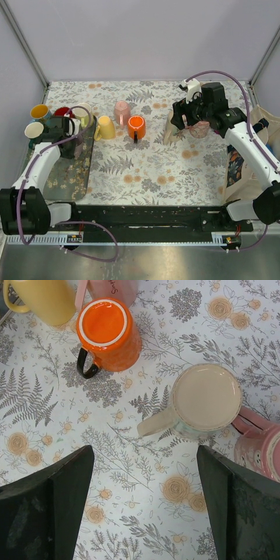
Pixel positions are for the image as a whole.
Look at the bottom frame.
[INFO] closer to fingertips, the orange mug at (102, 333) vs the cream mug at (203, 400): the cream mug
